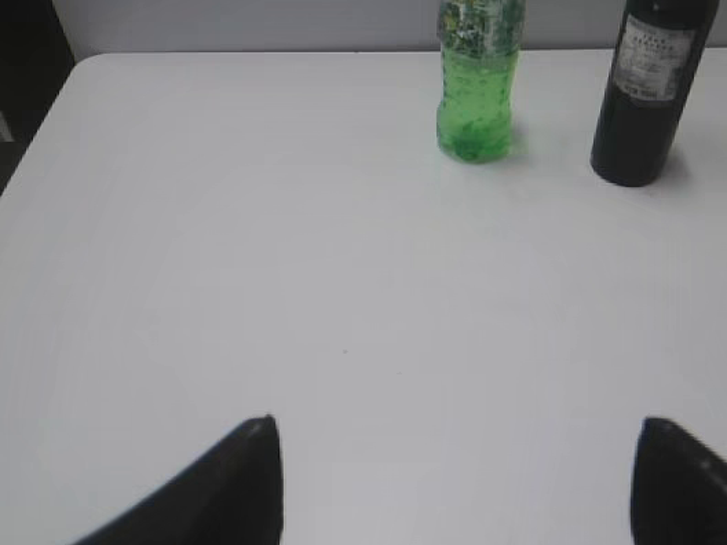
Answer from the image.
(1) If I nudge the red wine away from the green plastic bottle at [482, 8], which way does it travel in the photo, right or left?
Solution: right
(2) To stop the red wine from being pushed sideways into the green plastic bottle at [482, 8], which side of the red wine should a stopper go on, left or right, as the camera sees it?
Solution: left
